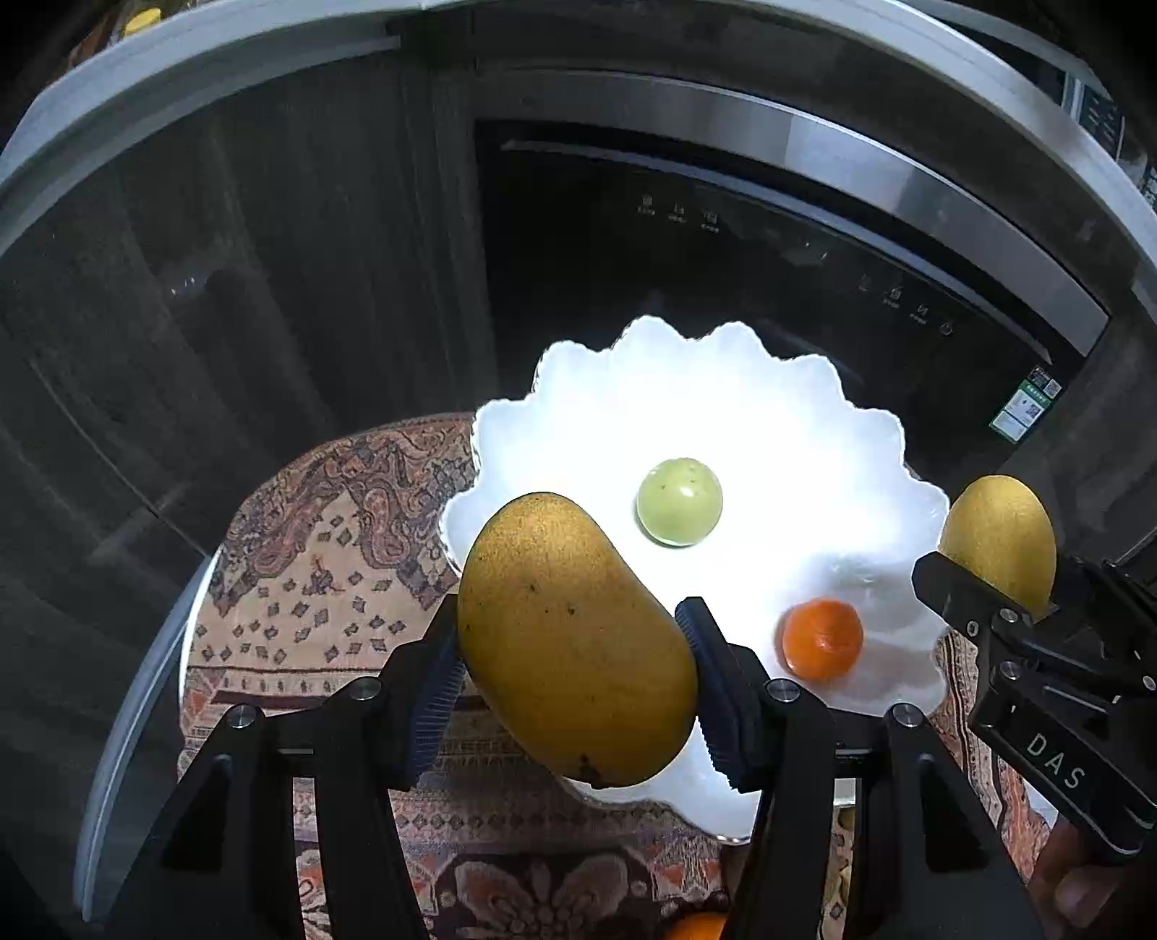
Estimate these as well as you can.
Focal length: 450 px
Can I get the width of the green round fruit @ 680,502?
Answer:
4.9 centimetres
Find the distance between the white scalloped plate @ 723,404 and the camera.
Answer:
28.0 centimetres
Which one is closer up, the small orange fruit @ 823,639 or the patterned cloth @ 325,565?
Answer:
the small orange fruit
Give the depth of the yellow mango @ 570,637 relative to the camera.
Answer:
8.8 centimetres
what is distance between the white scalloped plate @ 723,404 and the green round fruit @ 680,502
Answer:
9.2 centimetres
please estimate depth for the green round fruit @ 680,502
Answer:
23.0 centimetres
